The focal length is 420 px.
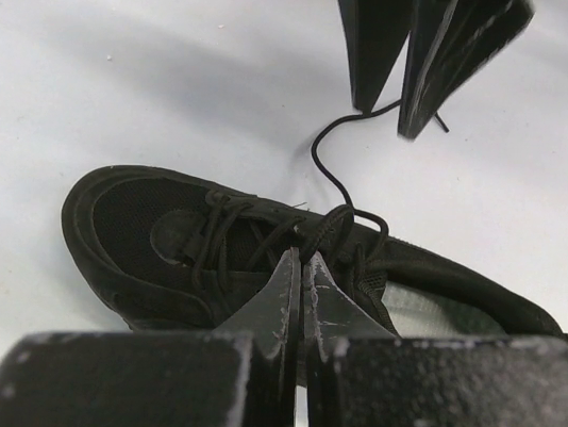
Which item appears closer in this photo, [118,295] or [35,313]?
[118,295]

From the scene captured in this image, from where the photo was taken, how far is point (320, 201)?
1.010 feet

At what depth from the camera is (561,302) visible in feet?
0.997

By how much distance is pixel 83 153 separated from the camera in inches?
11.80

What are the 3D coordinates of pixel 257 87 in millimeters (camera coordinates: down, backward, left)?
(-101, -334, 20)

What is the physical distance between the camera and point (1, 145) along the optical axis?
11.63 inches

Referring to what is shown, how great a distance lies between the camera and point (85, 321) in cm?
26.3

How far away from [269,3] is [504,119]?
0.231 meters

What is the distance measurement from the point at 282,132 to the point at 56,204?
166mm

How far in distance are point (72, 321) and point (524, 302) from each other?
0.839 feet

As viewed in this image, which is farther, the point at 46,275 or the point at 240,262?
the point at 46,275

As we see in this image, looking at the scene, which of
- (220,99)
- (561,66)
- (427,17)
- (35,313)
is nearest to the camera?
(427,17)

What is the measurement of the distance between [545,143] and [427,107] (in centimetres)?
21.6

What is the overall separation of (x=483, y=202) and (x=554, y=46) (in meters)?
0.201

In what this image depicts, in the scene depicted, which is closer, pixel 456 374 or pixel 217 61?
pixel 456 374

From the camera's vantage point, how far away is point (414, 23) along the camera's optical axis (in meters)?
0.171

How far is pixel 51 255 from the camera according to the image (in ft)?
0.900

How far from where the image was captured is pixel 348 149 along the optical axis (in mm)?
325

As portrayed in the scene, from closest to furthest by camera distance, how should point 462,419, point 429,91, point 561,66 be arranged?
point 462,419
point 429,91
point 561,66

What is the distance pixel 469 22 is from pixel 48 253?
10.87 inches

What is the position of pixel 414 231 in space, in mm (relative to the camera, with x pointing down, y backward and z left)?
(14, -309, -99)

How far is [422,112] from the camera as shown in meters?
0.205

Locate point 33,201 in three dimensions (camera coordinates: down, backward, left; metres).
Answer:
(-0.008, -0.285, 0.167)
